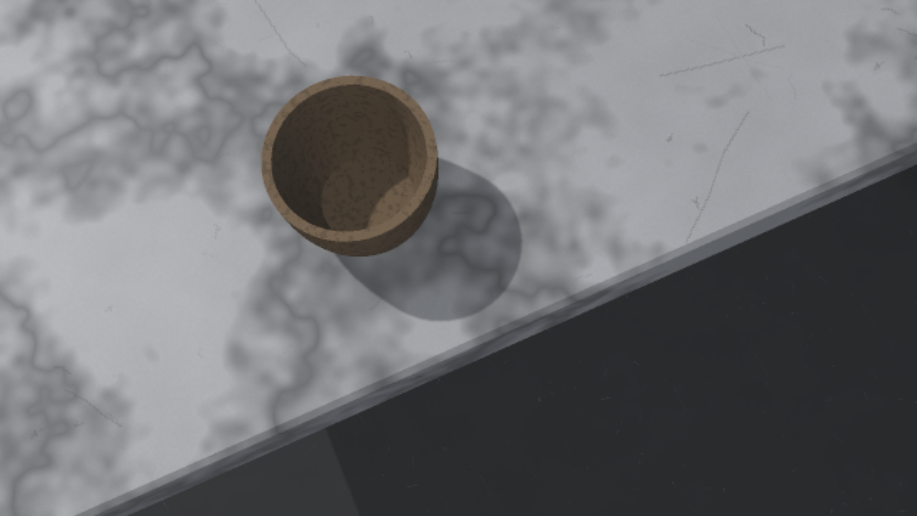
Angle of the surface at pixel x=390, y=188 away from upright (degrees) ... 90 deg
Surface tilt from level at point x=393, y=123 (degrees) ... 80 deg
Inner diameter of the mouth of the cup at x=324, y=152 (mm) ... 43 millimetres
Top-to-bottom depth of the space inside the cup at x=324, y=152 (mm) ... 37 millimetres
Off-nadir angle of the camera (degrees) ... 15 deg
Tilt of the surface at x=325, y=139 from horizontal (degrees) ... 75 deg
